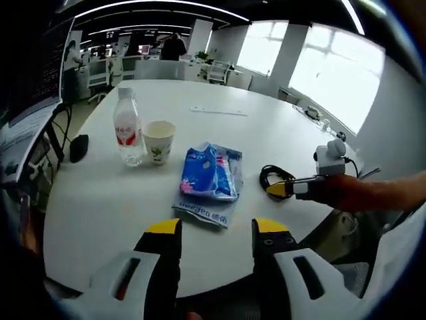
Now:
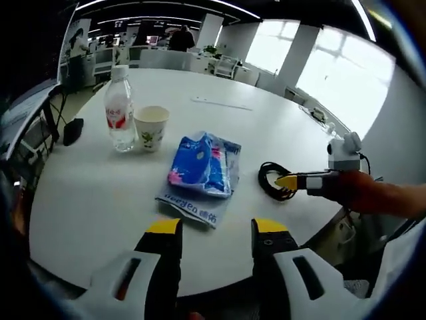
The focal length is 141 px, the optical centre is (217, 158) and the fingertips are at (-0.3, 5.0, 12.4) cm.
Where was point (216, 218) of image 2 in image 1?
[227, 219]
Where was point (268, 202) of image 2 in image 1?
[270, 202]
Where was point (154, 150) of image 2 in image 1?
[162, 163]
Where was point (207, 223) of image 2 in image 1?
[219, 224]
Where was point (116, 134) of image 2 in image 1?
[125, 150]
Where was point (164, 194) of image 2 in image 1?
[178, 202]
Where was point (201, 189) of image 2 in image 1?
[212, 195]
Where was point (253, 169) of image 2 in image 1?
[255, 173]
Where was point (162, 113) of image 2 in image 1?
[168, 128]
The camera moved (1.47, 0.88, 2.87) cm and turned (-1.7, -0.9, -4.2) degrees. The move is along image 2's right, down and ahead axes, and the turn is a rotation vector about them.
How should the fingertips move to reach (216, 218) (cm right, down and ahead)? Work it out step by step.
In image 1: (227, 219)
Lens distortion: small
Corrected for the turn = (227, 219) rotated by (1.7, 0.9, 4.2) degrees = (225, 215)
Shift in x = 225 − 216 = 9 px, too small to triangulate
Depth by eye ≈ 20.7 cm
Right of the camera ≈ -0.1 cm
Down from the camera ≈ 9.3 cm
From the fingertips = (right, down, depth) − fingertips = (-0.1, 9.3, 20.7) − (-0.3, 5.0, 12.4) = (0.2, 4.3, 8.3) cm
If I closed now, would that point be between the fingertips? no
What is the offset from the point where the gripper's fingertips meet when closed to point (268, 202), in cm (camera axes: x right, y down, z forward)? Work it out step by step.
In image 1: (270, 202)
Lens distortion: small
Corrected for the turn = (270, 202) rotated by (1.7, 0.9, 4.2) degrees = (269, 202)
Shift in x = 269 − 268 = 1 px, too small to triangulate
Depth by eye ≈ 27.5 cm
Right of the camera ≈ 10.9 cm
Down from the camera ≈ 9.2 cm
From the fingertips = (right, down, depth) − fingertips = (10.9, 9.2, 27.5) − (-0.3, 5.0, 12.4) = (11.2, 4.2, 15.1) cm
If I closed now, would that point be between the fingertips? no
